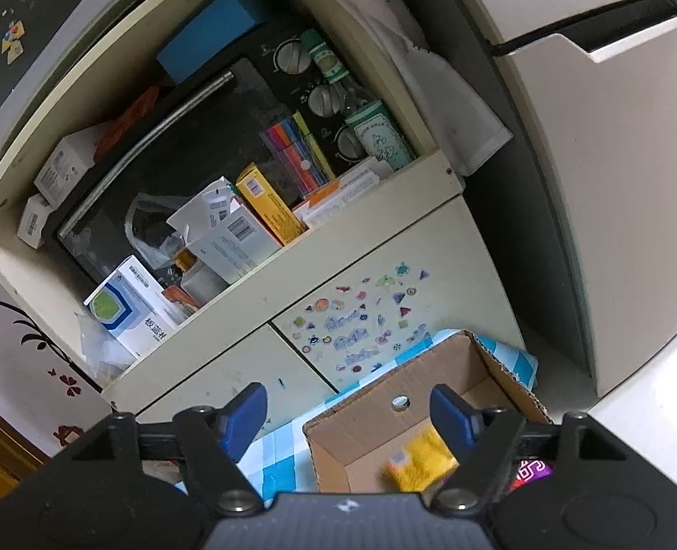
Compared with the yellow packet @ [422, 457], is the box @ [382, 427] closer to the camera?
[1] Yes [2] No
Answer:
[2]
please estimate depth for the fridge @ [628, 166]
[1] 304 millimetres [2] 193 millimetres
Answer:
[1]
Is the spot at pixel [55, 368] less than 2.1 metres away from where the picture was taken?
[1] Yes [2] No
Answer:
[1]
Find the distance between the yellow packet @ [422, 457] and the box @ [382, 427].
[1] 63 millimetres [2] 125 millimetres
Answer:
[1]
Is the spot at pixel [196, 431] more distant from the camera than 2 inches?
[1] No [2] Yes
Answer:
[2]
